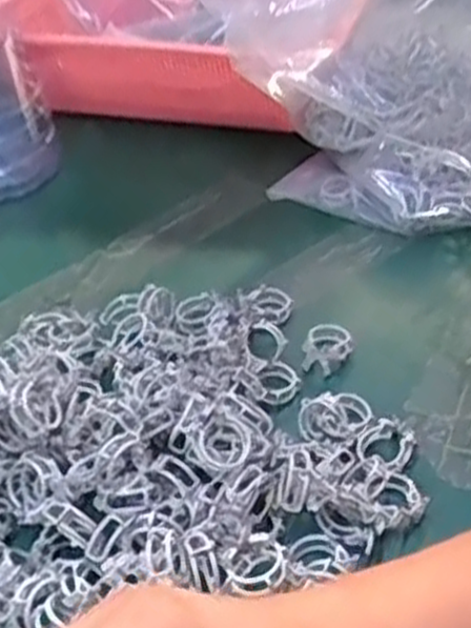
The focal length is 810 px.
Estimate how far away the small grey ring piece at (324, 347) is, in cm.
45.3
